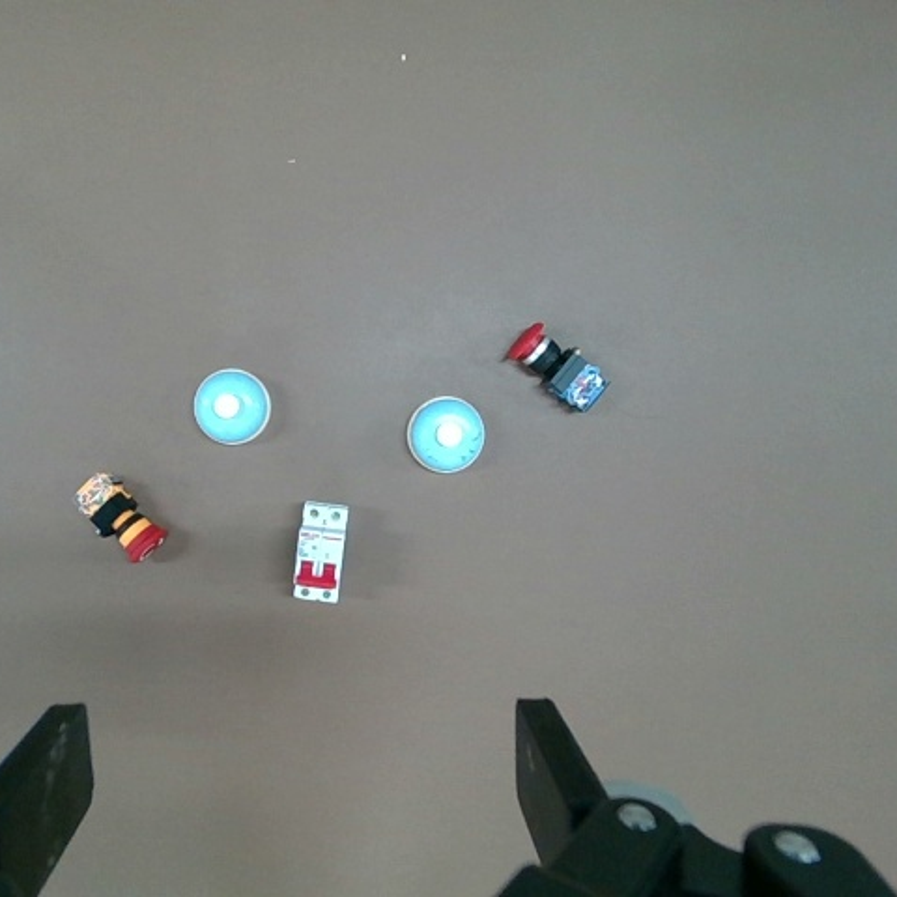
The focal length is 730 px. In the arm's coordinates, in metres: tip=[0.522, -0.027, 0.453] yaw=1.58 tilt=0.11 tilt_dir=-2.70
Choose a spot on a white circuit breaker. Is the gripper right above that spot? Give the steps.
White circuit breaker: pixel (322, 531)
Where the gripper would land: (357, 511)
Gap right in the picture ≈ -0.026 m
Gap up in the picture ≈ -0.010 m
Picture right, in the arm's axes = (cos(yaw), sin(yaw)) = (cos(1.58), sin(1.58)) = (-0.009, 1.000)
Picture up, in the arm's axes = (-sin(yaw), cos(yaw)) = (-1.000, -0.009)
Move = gap right × picture right + gap up × picture up = -0.026 × (-0.009, 1.000) + (-0.010) × (-1.000, -0.009) = (0.010, -0.026) m
Target = tip + move = (0.522, -0.027) + (0.010, -0.026) = (0.532, -0.053) m
Distance to move = √(0.010² + (-0.026)²) = 0.028 m
Lined up (within 0.02 m)? 0.028 ≥ 0.02, so no
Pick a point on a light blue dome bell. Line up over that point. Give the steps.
Light blue dome bell: pixel (230, 406)
Where the gripper would land: (357, 511)
Gap right in the picture ≈ -0.098 m
Gap up in the picture ≈ 0.090 m
Picture right, in the arm's axes = (cos(yaw), sin(yaw)) = (cos(1.58), sin(1.58)) = (-0.009, 1.000)
Picture up, in the arm's axes = (-sin(yaw), cos(yaw)) = (-1.000, -0.009)
Move = gap right × picture right + gap up × picture up = -0.098 × (-0.009, 1.000) + 0.090 × (-1.000, -0.009) = (-0.089, -0.099) m
Target = tip + move = (0.522, -0.027) + (-0.089, -0.099) = (0.433, -0.126) m
Distance to move = √((-0.089)² + (-0.099)²) = 0.133 m
Lined up to begin with (within 0.02 m)? 0.133 ≥ 0.02, so no
